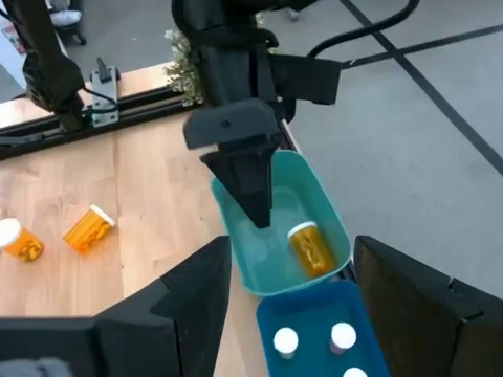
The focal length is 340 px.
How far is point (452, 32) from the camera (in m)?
2.234
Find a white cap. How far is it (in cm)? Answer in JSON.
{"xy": [4, 231], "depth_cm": 47.7}
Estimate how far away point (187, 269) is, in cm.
7.9
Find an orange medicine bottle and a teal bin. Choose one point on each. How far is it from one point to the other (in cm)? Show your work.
Orange medicine bottle: at (307, 242), depth: about 46.7 cm
Teal bin: at (263, 254), depth: about 49.6 cm
Difference across the image: about 6.4 cm
Depth difference = 49.6 - 46.7 = 2.9 cm
Distance = sqrt(difference across the image^2 + depth difference^2) = sqrt(6.4^2 + 2.9^2) = 7.0 cm
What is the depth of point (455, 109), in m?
1.812
